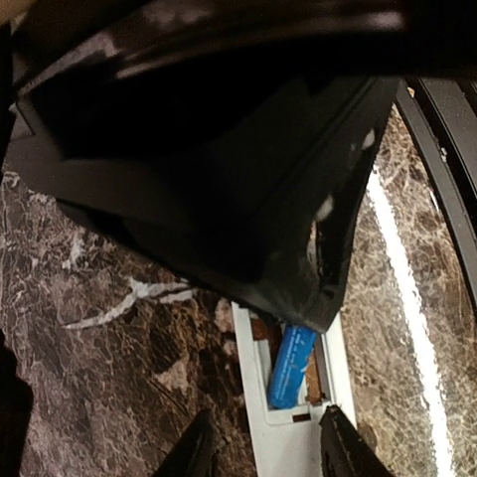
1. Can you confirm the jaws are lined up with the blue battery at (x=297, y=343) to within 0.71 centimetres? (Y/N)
N
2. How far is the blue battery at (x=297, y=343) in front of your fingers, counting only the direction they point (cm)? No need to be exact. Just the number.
2
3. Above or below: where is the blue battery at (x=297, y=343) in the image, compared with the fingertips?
above
